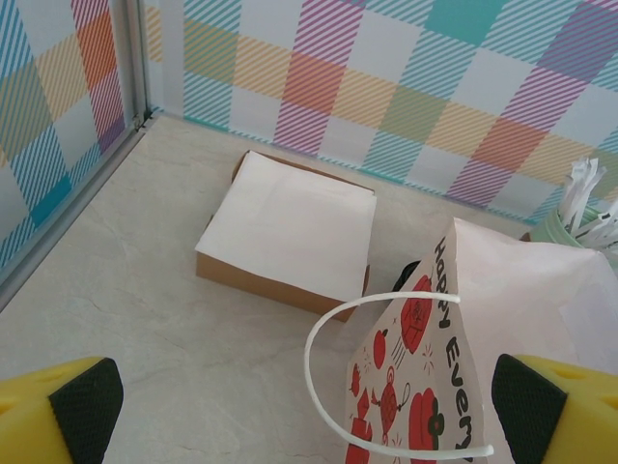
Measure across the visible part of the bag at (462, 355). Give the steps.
Real size ≈ 21.7 cm
Edge pixels: (348, 440), (600, 254)
Size in pixels = √((600 - 348)² + (440 - 254)²) = 313 px
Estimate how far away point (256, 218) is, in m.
0.49
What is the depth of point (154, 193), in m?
0.56
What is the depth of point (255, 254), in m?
0.45
